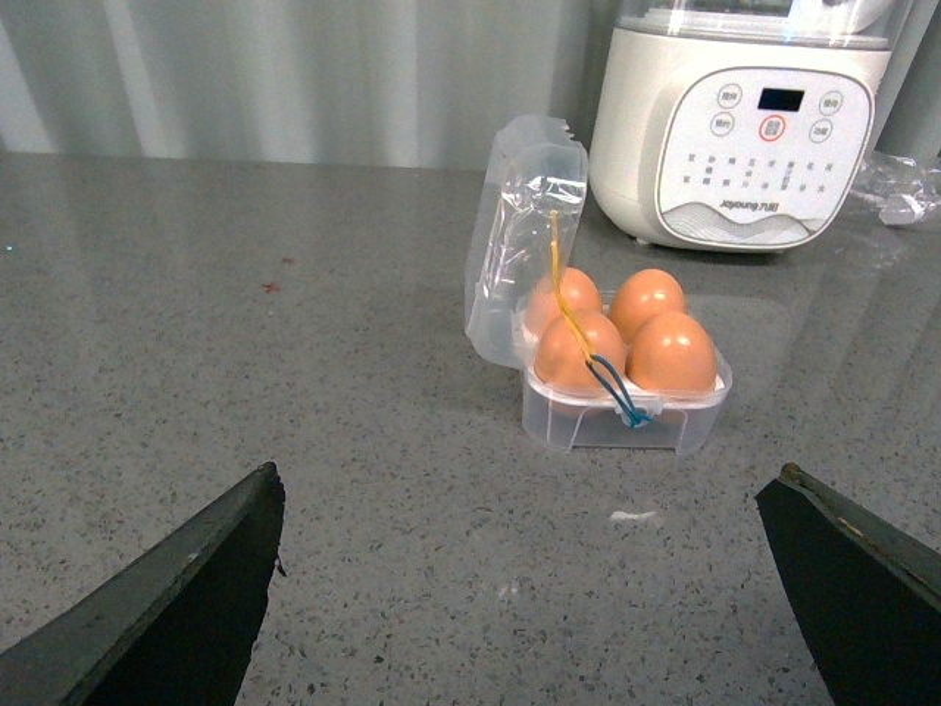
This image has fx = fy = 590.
From the camera's view, to which side is the gripper displaced from the egg seen at (671,356), left or right?
[1] right
[2] left
[2]
Would it be accurate to say the white appliance seen at (732,125) is farther from the camera than the egg seen at (671,356)?
[1] yes
[2] no
[1]
If the white appliance seen at (732,125) is the target, which direction of camera turn would correct the aim, left or right?
[1] right
[2] left
[1]
